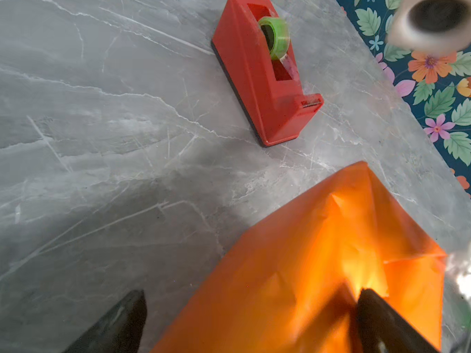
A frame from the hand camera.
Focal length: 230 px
(1) I need the distance from the fingertips to the red tape dispenser at pixel (x=251, y=39). No need to be exact. Answer in a sentence.
Solution: The gap is 232 millimetres.
